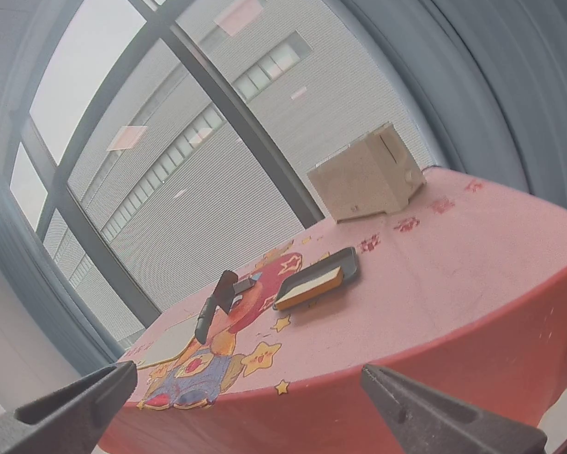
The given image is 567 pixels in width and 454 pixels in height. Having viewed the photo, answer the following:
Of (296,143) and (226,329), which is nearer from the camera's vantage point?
(226,329)

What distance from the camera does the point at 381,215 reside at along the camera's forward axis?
0.498 m

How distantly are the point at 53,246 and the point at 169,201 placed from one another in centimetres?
158.5

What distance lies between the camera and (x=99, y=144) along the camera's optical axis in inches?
49.68

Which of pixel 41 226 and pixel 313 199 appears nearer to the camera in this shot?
pixel 313 199

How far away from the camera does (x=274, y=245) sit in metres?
1.252

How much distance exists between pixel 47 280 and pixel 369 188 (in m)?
2.544

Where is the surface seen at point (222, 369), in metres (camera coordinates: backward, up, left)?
(-0.320, -0.218, 0.089)

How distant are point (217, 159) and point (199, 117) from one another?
235mm

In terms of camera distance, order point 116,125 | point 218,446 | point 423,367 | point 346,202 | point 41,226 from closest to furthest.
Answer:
1. point 423,367
2. point 218,446
3. point 346,202
4. point 116,125
5. point 41,226

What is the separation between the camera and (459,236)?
0.910 ft

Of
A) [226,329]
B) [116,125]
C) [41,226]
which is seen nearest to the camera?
[226,329]

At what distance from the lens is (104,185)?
1.362 meters

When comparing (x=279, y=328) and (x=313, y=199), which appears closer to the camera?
(x=279, y=328)

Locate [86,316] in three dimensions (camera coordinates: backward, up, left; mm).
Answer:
(-1614, -778, 1740)

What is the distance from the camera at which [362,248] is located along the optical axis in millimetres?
423

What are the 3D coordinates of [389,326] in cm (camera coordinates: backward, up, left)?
(-22.6, -9.9, -11.1)

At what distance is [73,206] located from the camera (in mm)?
1429

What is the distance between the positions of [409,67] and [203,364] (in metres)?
0.997

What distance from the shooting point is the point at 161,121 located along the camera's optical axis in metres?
1.140

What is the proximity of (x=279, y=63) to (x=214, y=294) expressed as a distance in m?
0.961

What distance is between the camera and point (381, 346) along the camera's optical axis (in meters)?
0.208

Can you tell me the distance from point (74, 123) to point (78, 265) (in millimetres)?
1233
